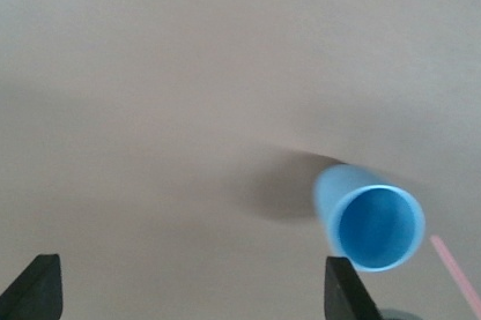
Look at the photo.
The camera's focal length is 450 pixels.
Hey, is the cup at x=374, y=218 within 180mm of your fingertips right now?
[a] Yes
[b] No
[b] No
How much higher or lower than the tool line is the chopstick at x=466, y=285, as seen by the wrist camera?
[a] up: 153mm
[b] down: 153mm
[b] down: 153mm
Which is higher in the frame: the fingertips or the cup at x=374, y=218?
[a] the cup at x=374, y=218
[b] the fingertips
[a] the cup at x=374, y=218
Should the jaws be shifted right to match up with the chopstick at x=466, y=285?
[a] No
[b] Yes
[b] Yes
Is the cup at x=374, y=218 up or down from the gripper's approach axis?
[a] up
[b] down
[b] down
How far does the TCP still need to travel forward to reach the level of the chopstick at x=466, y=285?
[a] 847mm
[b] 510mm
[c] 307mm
[c] 307mm
